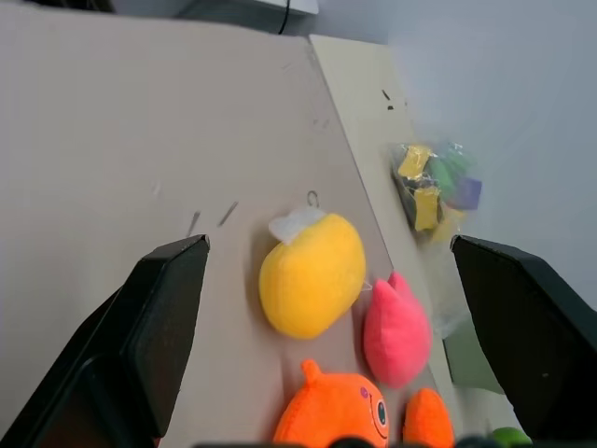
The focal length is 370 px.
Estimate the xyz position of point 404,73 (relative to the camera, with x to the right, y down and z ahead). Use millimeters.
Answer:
(212, -303, 731)

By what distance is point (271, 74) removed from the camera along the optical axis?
34.5 centimetres

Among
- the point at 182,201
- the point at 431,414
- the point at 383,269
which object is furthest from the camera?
the point at 383,269

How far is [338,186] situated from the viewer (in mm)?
401

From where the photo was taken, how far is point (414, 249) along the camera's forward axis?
1.846ft

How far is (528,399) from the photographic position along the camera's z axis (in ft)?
0.232

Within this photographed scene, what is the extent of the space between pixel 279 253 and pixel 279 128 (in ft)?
0.467

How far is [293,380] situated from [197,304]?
0.629 ft

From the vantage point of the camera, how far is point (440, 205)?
51.3cm

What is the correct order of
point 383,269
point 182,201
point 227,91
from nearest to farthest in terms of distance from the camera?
point 182,201 < point 227,91 < point 383,269

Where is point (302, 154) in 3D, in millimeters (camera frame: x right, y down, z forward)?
(5, -68, 354)

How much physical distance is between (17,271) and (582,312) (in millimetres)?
182

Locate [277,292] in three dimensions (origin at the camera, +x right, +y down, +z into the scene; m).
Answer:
(-0.013, 0.042, 0.228)

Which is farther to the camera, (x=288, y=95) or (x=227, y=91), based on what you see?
(x=288, y=95)

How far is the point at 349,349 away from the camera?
1.084ft

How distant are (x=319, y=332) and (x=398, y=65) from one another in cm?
65.4

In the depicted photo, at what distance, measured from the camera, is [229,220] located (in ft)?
0.812

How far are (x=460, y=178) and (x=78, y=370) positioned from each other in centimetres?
56.1

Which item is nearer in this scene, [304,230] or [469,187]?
[304,230]

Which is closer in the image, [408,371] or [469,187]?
[408,371]

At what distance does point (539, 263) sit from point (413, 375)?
292 millimetres

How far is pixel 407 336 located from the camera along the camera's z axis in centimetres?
32.3

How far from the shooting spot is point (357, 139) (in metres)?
0.481
